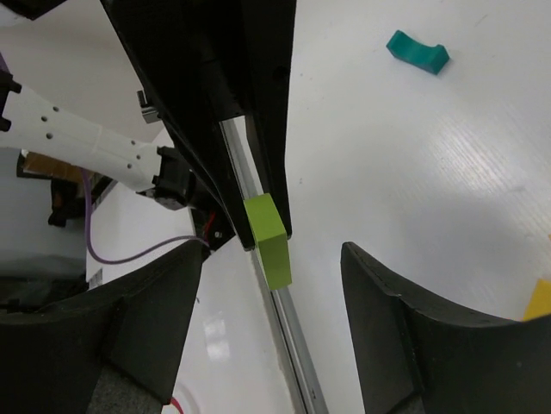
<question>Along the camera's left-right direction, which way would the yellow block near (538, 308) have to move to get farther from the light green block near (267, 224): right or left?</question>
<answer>right</answer>
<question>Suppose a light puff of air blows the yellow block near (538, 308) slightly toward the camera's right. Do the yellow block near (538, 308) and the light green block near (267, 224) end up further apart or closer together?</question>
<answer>further apart</answer>
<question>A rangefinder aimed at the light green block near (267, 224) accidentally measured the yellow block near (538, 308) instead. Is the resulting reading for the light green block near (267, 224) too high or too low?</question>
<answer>too high</answer>
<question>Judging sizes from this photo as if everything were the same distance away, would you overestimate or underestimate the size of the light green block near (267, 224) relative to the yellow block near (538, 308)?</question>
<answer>overestimate</answer>
